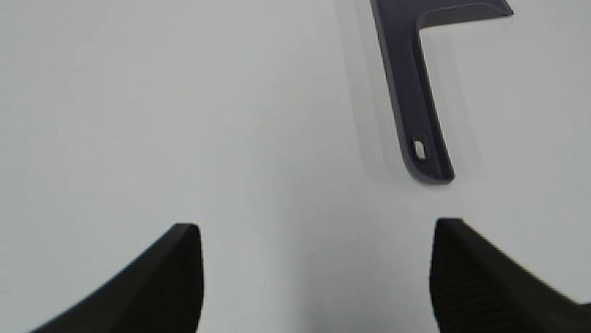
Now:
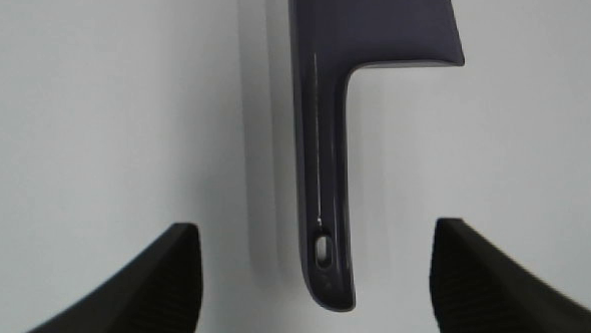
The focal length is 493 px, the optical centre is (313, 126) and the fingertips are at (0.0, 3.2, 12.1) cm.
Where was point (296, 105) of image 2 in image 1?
[381, 48]
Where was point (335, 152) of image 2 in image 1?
[419, 81]
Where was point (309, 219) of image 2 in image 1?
[405, 130]
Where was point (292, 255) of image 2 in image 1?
[396, 159]
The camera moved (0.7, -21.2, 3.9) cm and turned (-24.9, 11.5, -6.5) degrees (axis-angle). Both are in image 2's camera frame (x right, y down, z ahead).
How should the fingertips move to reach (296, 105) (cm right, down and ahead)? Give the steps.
Match in image 1: (381, 48)
Lens distortion: small
Without the rotation = (381, 48) rotated by (24.9, -11.5, 6.5) degrees = (307, -199)
Disparity in y = -199 - 105 = -304 px
Pixels from centre = -199 - 126 = -325 px
Depth = (focal length * move down - pixels from centre * move ahead) / disparity = (493 * (-21.2) - (-325) * 3.9) / (-304) = (-10451.6 - (-1267.5)) / (-304) = -9184.1 / (-304) = 30.2 cm
Right of the camera = (x - centre x) * depth / focal length = (296 - 313) * 30.2 / 493 = -1.0 cm
Down from the camera = (y - centre y) * depth / focal length = (105 - 126) * 30.2 / 493 = -1.3 cm
Offset = (right, down, depth) - fingertips = (-1.0, -1.3, 30.2) - (0.0, 3.2, 12.1) = (-1.0, -4.5, 18.1) cm
Would the fingertips close on that exact spot? no
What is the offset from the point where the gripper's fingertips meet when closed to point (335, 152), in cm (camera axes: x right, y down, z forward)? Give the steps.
Match in image 1: (419, 81)
Lens distortion: small
Without the rotation = (419, 81) rotated by (24.9, -11.5, 6.5) degrees = (343, -147)
Disparity in y = -147 - 152 = -299 px
Pixels from centre = -147 - 126 = -273 px
Depth = (focal length * move down - pixels from centre * move ahead) / disparity = (493 * (-21.2) - (-273) * 3.9) / (-299) = (-10451.6 - (-1064.7)) / (-299) = -9386.9 / (-299) = 31.4 cm
Right of the camera = (x - centre x) * depth / focal length = (335 - 313) * 31.4 / 493 = 1.4 cm
Down from the camera = (y - centre y) * depth / focal length = (152 - 126) * 31.4 / 493 = 1.7 cm
Offset = (right, down, depth) - fingertips = (1.4, 1.7, 31.4) - (0.0, 3.2, 12.1) = (1.4, -1.5, 19.3) cm
Would the fingertips close on that exact spot? no
